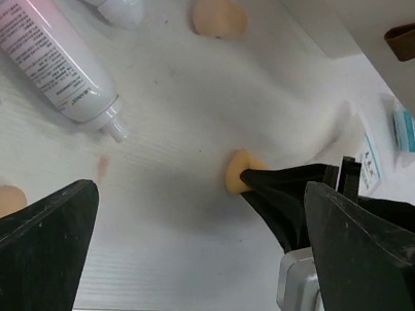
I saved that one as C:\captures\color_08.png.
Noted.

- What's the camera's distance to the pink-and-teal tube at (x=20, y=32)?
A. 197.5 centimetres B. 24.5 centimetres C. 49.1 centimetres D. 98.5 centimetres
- B
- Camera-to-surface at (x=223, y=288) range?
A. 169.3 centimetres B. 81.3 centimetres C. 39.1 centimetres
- C
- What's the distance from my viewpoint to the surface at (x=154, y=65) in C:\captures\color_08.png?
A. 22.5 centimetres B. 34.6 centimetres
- B
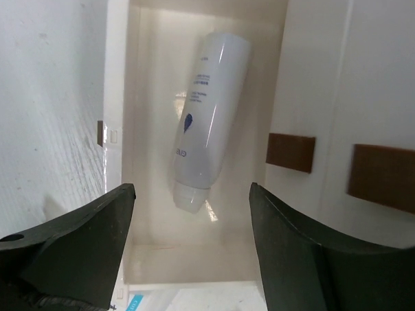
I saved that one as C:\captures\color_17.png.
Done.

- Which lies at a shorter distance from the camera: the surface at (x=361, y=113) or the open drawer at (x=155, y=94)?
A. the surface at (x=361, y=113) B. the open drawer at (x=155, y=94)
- A
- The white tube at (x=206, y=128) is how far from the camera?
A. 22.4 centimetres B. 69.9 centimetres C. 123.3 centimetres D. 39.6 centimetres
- A
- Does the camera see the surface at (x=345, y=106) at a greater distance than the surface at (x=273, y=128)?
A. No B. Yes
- A
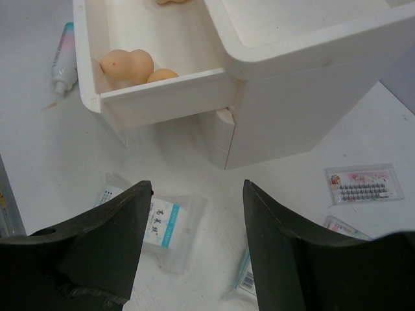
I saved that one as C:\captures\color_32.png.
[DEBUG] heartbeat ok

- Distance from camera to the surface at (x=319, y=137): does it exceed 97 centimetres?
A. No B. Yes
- A
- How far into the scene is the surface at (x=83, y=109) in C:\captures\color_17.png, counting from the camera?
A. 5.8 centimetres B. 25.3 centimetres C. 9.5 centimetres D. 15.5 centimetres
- B
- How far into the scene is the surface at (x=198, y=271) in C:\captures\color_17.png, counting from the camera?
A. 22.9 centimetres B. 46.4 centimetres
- A
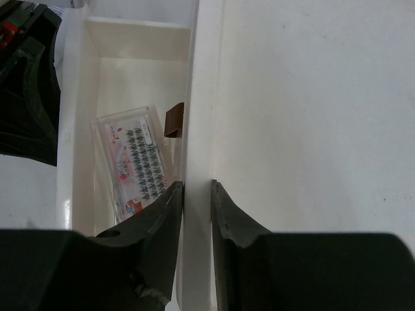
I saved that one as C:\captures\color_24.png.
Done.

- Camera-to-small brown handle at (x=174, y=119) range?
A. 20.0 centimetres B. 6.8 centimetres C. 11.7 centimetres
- A
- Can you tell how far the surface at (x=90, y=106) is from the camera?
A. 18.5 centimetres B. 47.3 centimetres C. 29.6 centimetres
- C
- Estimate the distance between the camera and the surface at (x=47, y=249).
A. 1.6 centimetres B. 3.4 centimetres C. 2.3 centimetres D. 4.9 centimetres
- B
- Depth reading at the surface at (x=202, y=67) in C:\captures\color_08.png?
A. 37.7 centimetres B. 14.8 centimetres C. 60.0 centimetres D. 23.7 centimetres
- A
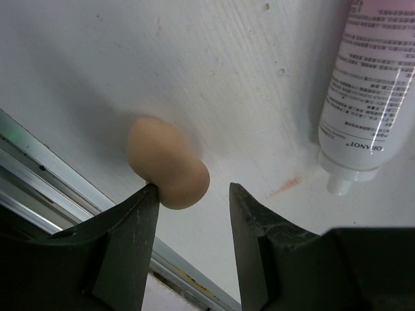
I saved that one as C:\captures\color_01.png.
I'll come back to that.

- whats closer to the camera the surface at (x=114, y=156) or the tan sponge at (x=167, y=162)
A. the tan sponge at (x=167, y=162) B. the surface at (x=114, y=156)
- A
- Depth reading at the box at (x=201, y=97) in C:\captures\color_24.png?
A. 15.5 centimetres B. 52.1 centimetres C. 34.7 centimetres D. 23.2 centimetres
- A
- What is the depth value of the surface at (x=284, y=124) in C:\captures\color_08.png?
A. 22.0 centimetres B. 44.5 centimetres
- B
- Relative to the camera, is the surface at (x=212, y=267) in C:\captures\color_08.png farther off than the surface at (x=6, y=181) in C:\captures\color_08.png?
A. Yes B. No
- A
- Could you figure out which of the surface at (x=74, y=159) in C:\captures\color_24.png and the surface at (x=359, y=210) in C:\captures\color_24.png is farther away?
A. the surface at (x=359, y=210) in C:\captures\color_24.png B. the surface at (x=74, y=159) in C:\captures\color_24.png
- B
